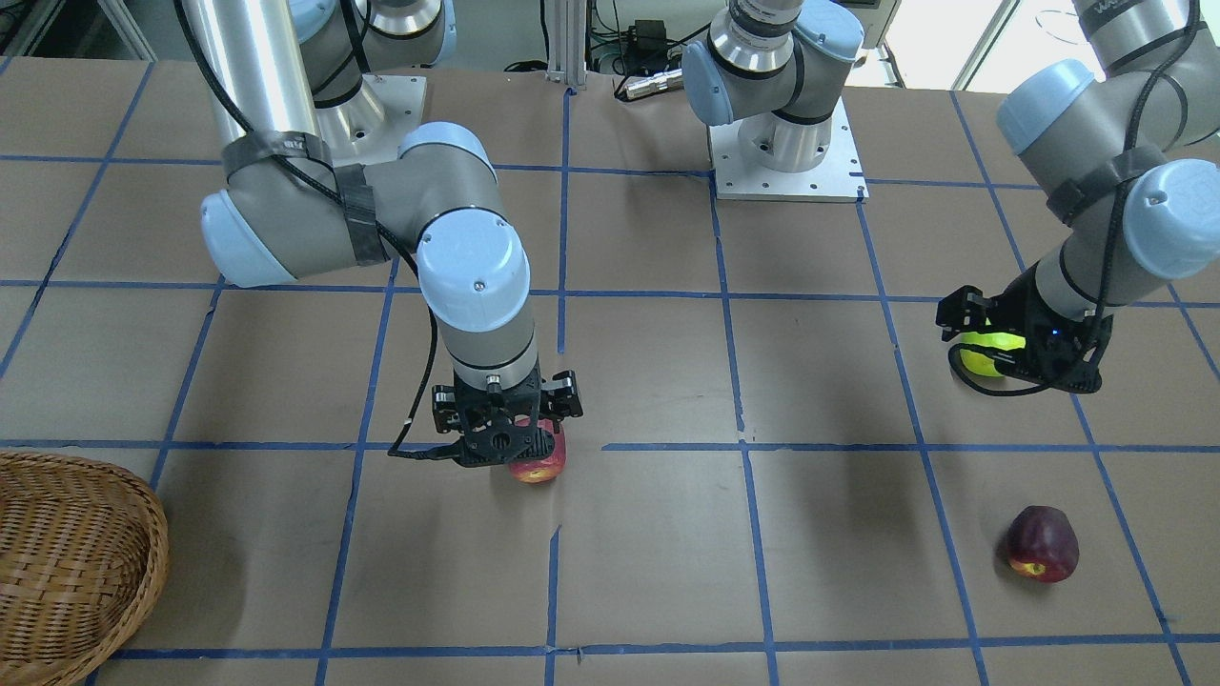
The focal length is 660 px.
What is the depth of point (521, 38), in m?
2.297
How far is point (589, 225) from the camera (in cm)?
103.7
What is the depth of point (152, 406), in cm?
85.7
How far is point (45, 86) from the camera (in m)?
1.132
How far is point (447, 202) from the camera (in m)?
0.508
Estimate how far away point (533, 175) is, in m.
1.087
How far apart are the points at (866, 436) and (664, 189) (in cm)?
49.9
